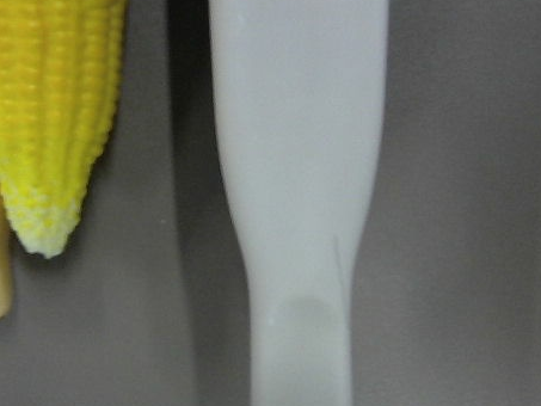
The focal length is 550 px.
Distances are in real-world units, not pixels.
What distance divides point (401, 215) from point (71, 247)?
0.112 m

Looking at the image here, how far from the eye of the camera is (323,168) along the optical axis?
0.109 meters

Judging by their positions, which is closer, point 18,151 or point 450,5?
point 18,151

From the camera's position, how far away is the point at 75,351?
0.191 meters

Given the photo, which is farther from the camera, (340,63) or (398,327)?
(398,327)

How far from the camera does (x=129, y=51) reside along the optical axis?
6.84 inches

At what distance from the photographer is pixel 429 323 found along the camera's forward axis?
0.195m

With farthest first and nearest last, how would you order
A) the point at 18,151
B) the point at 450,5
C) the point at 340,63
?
the point at 450,5
the point at 18,151
the point at 340,63

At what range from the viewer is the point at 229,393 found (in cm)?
19.7

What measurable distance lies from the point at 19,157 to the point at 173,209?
0.052 m

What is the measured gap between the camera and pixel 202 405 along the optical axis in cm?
19.7

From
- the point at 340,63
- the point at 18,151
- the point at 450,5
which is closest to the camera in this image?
the point at 340,63

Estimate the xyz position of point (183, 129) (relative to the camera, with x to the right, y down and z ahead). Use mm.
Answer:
(-28, -24, 179)

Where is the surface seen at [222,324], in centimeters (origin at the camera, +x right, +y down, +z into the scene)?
(-1.7, 4.3, 19.2)

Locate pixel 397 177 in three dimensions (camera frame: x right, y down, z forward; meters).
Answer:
(0.042, -0.008, 0.185)

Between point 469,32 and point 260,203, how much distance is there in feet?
0.353

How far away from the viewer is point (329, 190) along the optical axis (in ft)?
0.359

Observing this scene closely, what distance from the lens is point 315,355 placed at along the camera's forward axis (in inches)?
4.38

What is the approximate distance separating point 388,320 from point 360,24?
0.118m

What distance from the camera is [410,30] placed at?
0.581 feet

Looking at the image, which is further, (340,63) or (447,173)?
(447,173)

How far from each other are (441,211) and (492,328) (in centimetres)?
4.7

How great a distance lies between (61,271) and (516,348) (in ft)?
0.533
